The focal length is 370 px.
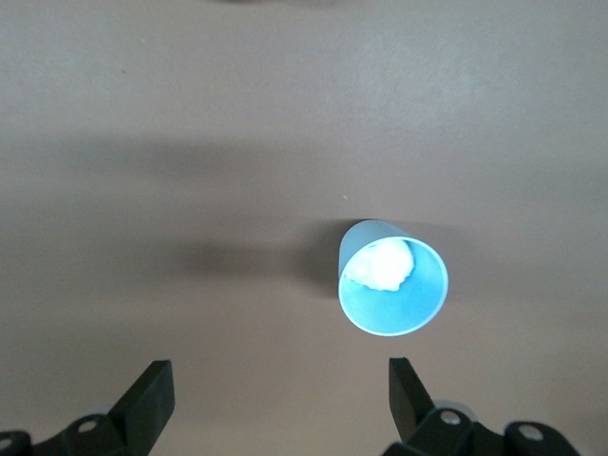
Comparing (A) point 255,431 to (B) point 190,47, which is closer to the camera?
(B) point 190,47

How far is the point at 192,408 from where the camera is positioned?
1.253 feet

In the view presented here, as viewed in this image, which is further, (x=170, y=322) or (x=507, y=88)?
(x=170, y=322)

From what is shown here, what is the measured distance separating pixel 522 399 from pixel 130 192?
43.7cm

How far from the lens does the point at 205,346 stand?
360mm

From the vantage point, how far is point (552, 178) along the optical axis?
1.028 feet

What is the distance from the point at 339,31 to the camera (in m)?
0.280

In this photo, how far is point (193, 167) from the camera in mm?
309

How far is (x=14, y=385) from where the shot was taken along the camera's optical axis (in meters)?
0.373

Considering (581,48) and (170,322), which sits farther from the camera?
(170,322)

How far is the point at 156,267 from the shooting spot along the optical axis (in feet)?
1.101

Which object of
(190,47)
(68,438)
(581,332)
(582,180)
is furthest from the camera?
(581,332)

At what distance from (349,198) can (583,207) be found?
0.682 feet

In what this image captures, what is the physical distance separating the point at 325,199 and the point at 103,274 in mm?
216

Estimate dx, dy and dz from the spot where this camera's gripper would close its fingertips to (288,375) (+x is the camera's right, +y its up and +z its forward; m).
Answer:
(-0.007, -0.088, 0.207)

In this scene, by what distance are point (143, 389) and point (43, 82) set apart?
28.4cm

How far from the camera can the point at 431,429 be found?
0.326 ft

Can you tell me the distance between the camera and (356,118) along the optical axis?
0.980ft

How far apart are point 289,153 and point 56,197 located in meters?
0.206

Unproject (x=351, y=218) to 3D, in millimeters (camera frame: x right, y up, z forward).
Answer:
(40, 9, 323)

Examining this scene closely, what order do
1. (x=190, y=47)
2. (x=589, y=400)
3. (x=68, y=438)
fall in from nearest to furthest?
(x=68, y=438) < (x=190, y=47) < (x=589, y=400)

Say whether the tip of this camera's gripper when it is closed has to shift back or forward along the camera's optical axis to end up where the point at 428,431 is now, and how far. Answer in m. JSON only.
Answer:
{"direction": "back", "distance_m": 0.066}

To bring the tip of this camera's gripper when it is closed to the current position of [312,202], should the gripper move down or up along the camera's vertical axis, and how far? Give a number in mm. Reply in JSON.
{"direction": "up", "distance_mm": 83}

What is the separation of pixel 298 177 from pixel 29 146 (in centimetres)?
22.6

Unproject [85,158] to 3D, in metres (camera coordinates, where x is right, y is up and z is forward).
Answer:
(-0.185, 0.060, 0.307)

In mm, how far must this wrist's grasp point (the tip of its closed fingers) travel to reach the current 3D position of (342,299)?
104

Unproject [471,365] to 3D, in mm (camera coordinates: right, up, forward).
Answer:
(167, -137, 369)
